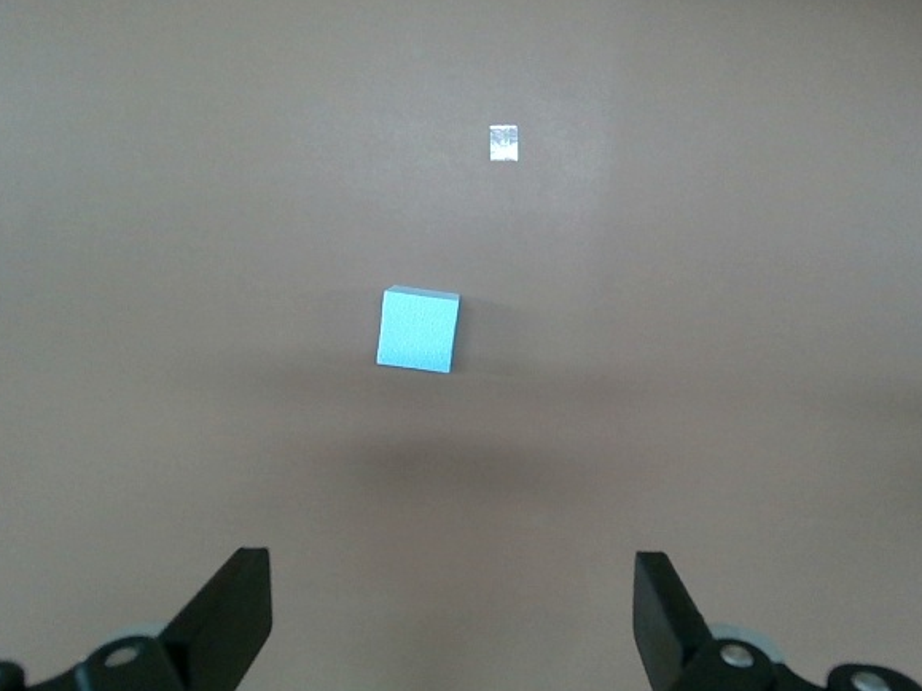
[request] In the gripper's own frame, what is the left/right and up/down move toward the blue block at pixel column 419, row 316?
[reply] 5.1 centimetres left, 4.4 centimetres up.
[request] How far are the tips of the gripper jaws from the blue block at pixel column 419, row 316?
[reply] 35.0 centimetres.
